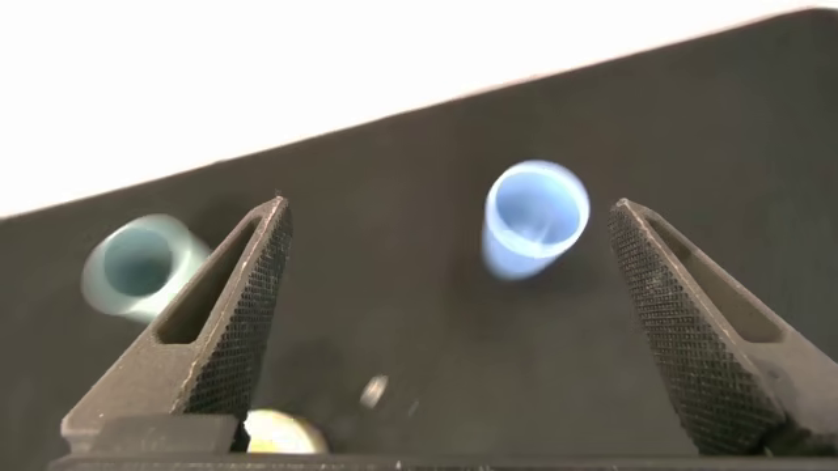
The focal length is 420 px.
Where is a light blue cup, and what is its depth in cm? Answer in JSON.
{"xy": [537, 200], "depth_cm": 36.4}
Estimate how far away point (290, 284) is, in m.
0.42
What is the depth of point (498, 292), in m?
0.41
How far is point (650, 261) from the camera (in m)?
0.10
